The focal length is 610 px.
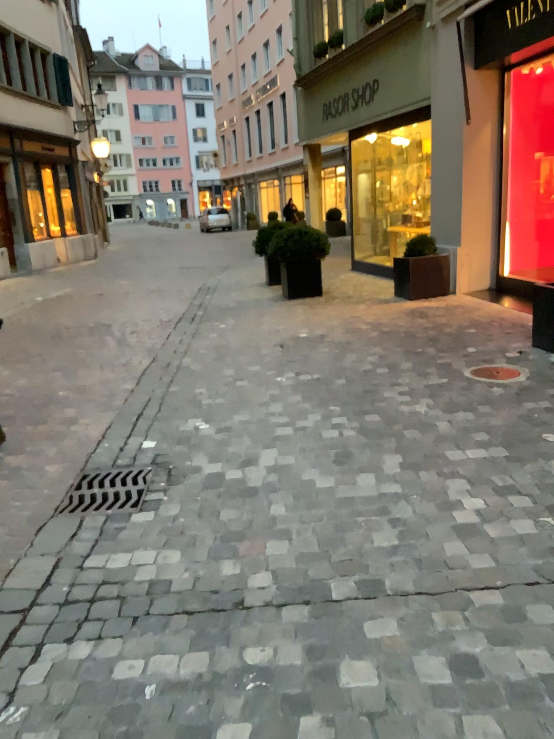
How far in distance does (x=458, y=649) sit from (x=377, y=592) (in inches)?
13.4

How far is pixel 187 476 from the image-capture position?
3.06 m

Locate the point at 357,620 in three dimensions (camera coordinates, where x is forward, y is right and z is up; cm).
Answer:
(191, 26, -81)

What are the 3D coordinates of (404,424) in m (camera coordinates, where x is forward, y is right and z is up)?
(3.51, 0.73, -0.36)

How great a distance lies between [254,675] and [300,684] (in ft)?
0.44

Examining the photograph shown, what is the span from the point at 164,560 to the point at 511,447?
178 centimetres

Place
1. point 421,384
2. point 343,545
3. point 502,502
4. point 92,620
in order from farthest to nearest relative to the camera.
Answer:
point 421,384 > point 502,502 > point 343,545 > point 92,620

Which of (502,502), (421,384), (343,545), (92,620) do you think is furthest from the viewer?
(421,384)

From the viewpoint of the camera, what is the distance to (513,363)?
14.5ft

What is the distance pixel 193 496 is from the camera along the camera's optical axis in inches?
112

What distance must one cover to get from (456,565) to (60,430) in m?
2.57

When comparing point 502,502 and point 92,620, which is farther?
point 502,502

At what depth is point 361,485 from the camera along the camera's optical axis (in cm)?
281

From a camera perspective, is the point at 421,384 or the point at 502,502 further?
the point at 421,384

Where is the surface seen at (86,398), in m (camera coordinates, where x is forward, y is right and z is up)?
(4.35, -1.35, -0.26)

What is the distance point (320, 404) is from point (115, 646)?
2303 mm

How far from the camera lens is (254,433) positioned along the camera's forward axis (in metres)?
3.55

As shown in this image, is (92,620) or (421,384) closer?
(92,620)

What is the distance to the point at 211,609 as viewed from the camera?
2029 mm

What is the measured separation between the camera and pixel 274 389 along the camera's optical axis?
14.2ft

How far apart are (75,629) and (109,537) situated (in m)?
0.58

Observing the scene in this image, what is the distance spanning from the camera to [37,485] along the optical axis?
10.0ft

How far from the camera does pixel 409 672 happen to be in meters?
1.69
